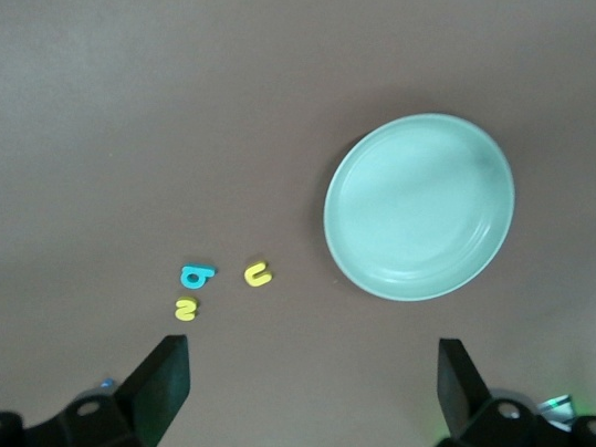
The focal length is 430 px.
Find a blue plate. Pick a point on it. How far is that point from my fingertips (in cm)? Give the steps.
Where the fingertips would meet: pixel (317, 347), depth ≈ 16.4 cm
Blue plate: pixel (420, 200), depth ≈ 45.1 cm
Forward = object depth - fingertip depth = 45.1 - 16.4 = 28.7 cm
Right of the fingertips ≈ 9.0 cm
Down from the fingertips ≈ -5.1 cm
Distance = √(forward² + right² + down²) = √(28.7² + 9.0² + (-5.1)²) = 30.5 cm
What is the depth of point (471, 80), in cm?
42.4
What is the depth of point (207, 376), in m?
0.482
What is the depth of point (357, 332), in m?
0.493
